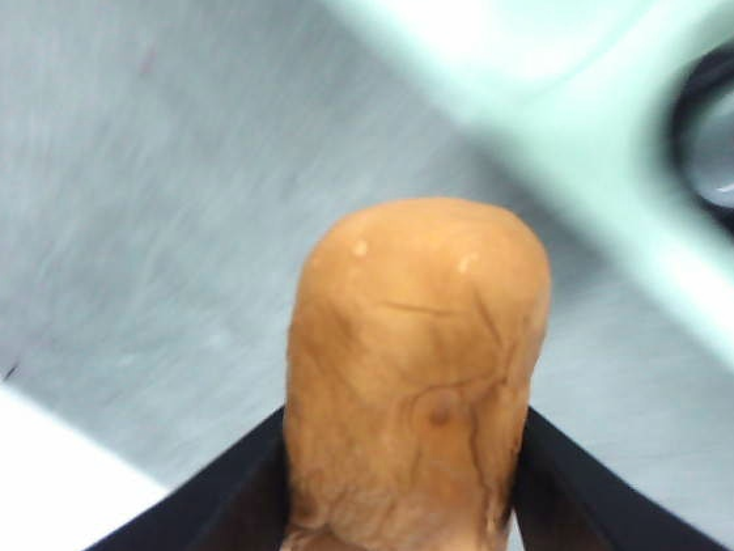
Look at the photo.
Which sits further from the lens, the point at (492, 306) or the point at (730, 107)?
=> The point at (730, 107)
Which object has the greater depth, the potato seen at (414, 388) or the point at (140, 339)?
=> The point at (140, 339)
Distance of the point at (516, 395) from the lens in centimeters? No need to be exact.
=> 9 centimetres
Let me know the depth of the point at (5, 104). I need it in centimeters. No need to be exact.
=> 24 centimetres
What's the distance between the point at (492, 306) and the potato seen at (414, 388) in centimeters? No need to be exact.
=> 2 centimetres
the depth at the point at (534, 356) in centimeters? No need to be exact.
=> 10 centimetres
In this picture, how far from the camera is the point at (312, 539) in centimeters? No need to be exact.
=> 10 centimetres
